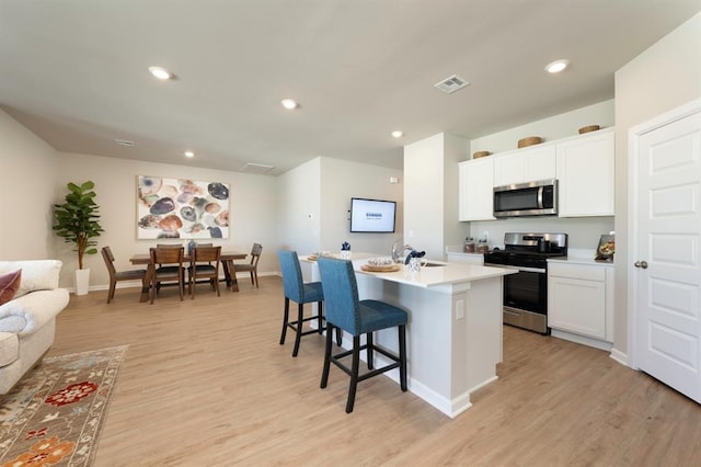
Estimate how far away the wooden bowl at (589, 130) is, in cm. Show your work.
Edges: (578, 131), (600, 126)
True size ≈ 25.0 cm
Apparent size = sqrt((600 - 578)^2 + (131 - 126)^2) = 23 px
Focal length ≈ 290 px
Depth = focal length * true size / apparent size = 290 * 25.0 / 23 = 315.2 cm
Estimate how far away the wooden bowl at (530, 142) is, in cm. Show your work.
Edges: (517, 144), (543, 138)
True size ≈ 34.2 cm
Apparent size = sqrt((543 - 517)^2 + (144 - 138)^2) = 27 px
Depth = focal length * true size / apparent size = 290 * 34.2 / 27 = 367.3 cm
